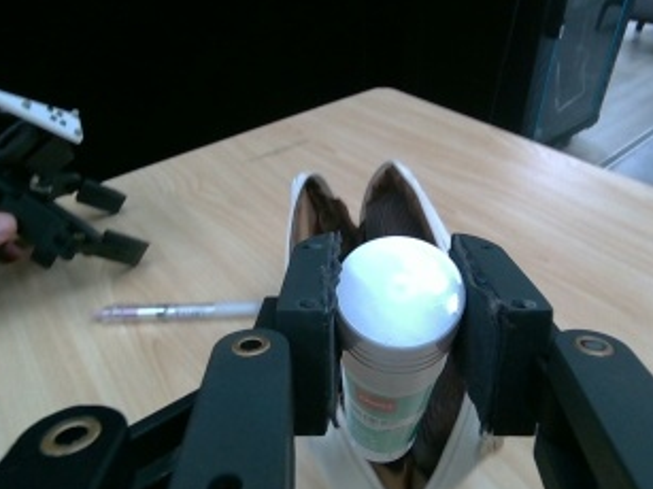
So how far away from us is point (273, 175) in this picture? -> I'd estimate 52.0cm.
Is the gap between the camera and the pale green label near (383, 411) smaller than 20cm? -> yes
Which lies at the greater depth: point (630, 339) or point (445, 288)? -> The more distant is point (630, 339).
